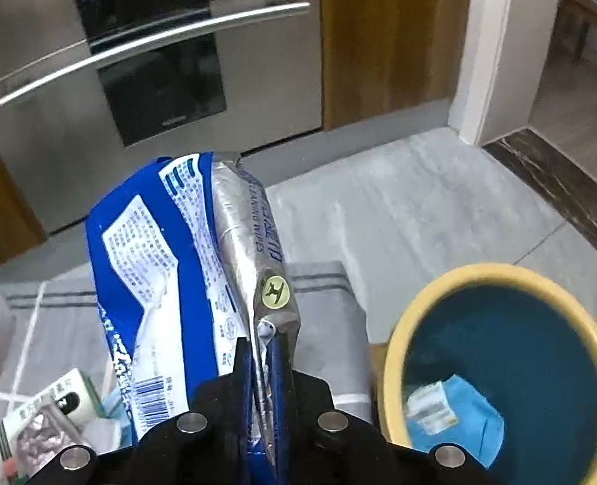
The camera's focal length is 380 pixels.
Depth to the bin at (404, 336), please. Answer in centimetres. approximately 28.7 centimetres
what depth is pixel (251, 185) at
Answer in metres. approximately 0.143 metres
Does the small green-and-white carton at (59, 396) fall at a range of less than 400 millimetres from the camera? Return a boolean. true
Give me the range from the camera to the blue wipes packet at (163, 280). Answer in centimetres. approximately 16.0 centimetres
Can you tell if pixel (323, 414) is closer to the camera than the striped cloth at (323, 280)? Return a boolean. true
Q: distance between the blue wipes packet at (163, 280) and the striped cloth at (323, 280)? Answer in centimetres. approximately 23.4 centimetres
